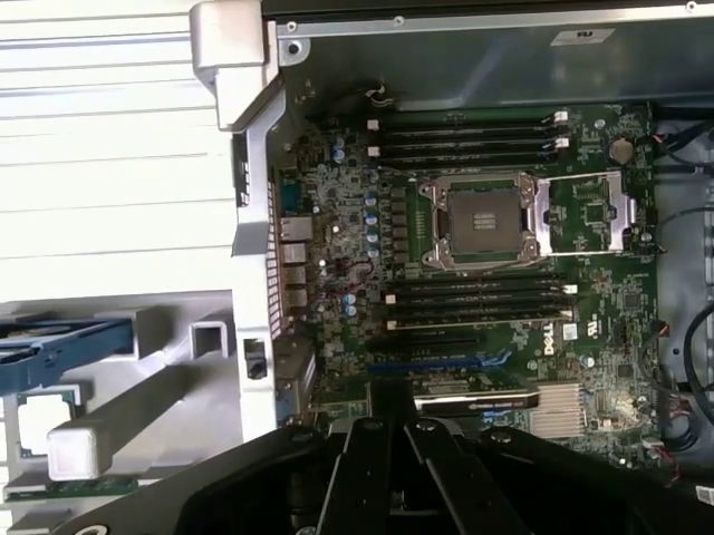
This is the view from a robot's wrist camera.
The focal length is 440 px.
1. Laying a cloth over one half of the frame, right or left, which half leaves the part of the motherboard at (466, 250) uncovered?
left
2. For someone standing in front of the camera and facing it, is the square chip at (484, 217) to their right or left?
left
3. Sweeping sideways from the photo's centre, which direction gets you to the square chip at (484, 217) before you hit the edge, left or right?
right
